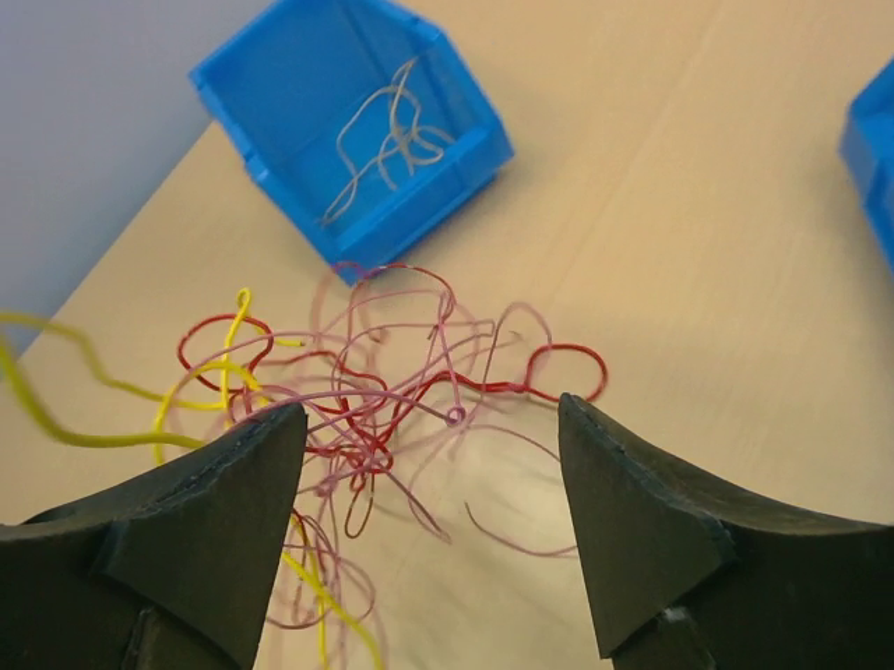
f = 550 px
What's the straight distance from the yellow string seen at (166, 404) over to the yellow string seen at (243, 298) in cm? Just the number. 11
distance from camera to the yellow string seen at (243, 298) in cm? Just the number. 47
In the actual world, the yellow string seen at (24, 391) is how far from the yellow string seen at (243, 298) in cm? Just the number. 25
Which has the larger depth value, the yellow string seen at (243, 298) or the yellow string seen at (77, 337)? yellow string seen at (77, 337)
